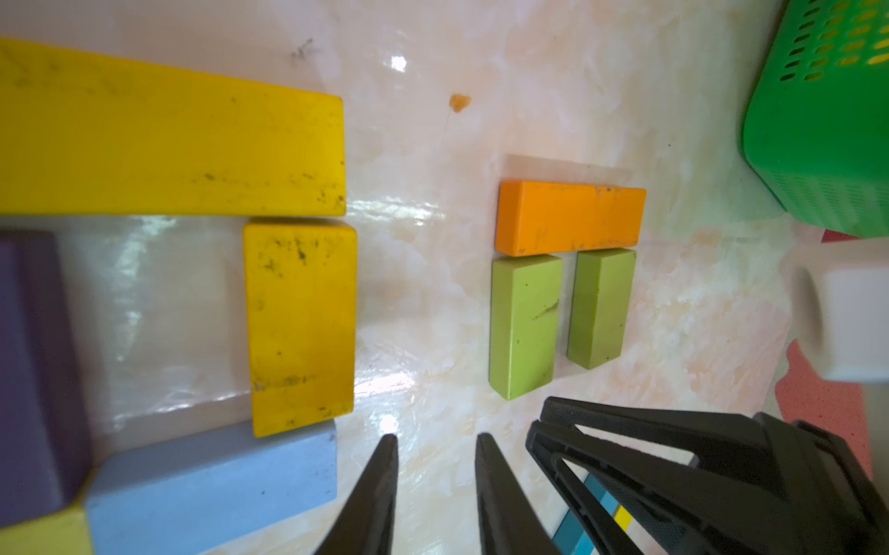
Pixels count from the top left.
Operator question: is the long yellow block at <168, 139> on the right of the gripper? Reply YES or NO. NO
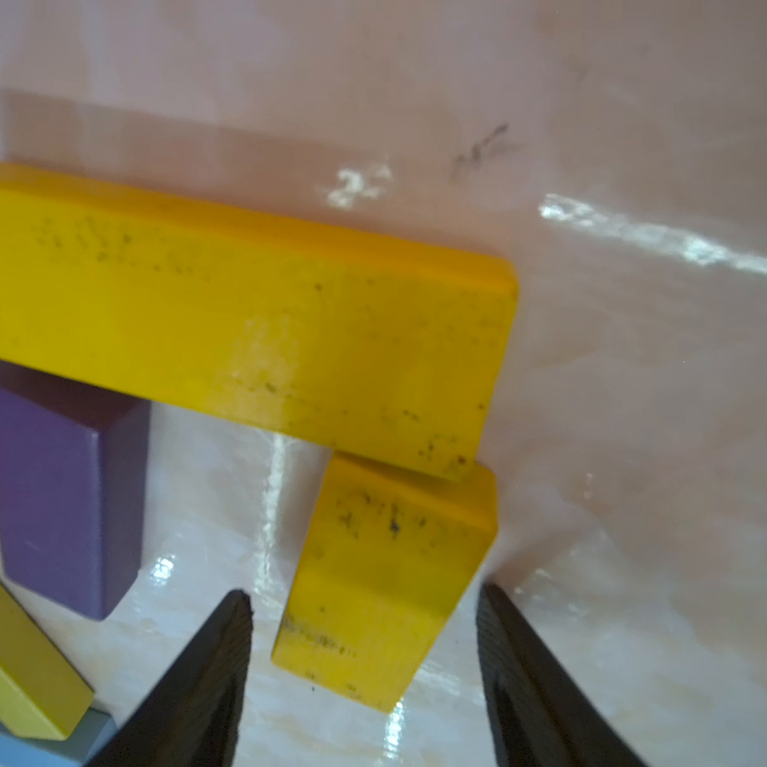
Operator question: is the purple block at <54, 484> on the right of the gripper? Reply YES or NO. NO
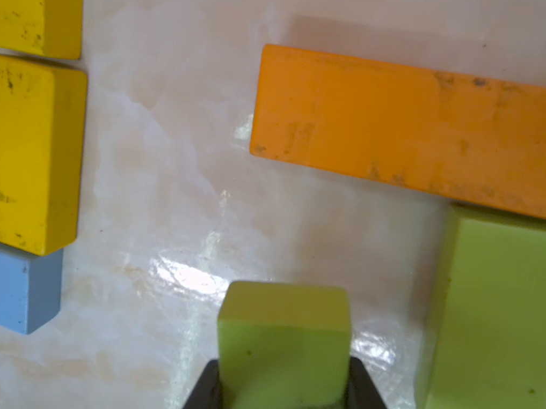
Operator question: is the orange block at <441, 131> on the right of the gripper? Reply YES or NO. YES
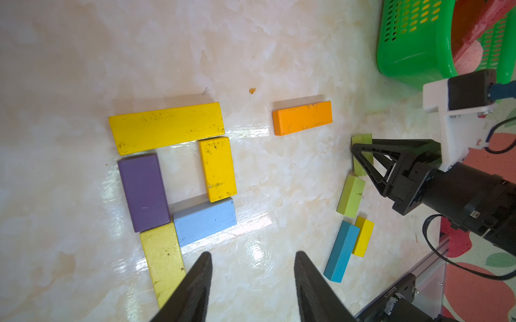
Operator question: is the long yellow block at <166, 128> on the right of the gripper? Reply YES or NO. NO
